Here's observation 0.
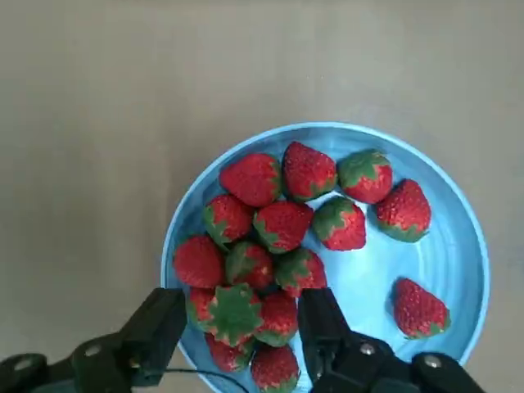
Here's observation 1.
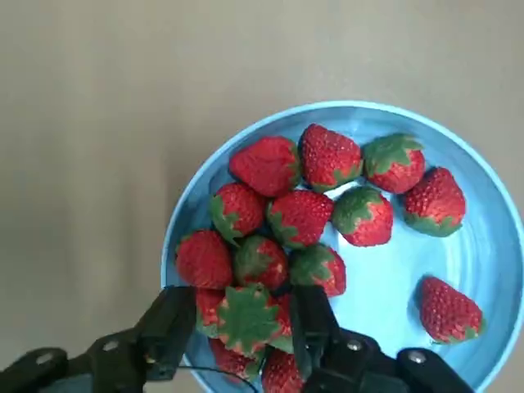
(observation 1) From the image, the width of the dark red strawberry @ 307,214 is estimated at 3.2cm.
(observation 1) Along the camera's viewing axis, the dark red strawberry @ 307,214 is 16.4cm out.
